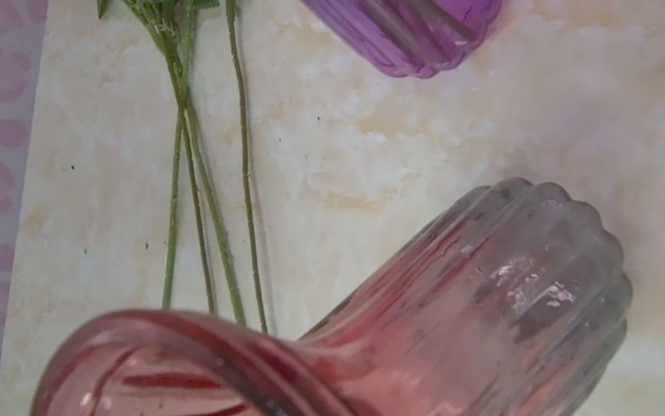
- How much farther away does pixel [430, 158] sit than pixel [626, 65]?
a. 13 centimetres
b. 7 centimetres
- b
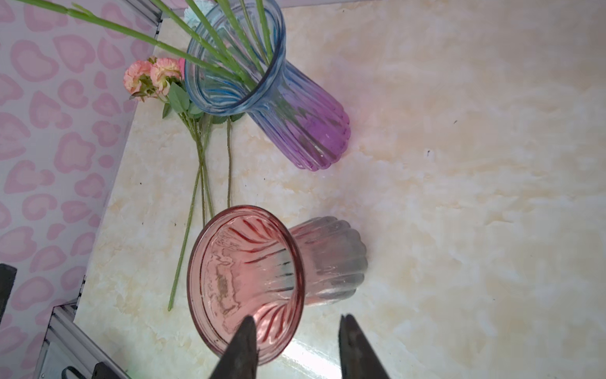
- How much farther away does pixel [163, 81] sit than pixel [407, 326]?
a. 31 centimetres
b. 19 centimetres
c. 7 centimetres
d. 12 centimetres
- b
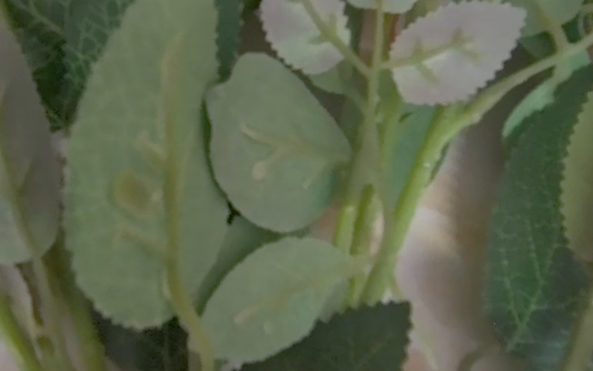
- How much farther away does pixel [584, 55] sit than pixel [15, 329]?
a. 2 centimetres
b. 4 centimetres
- b
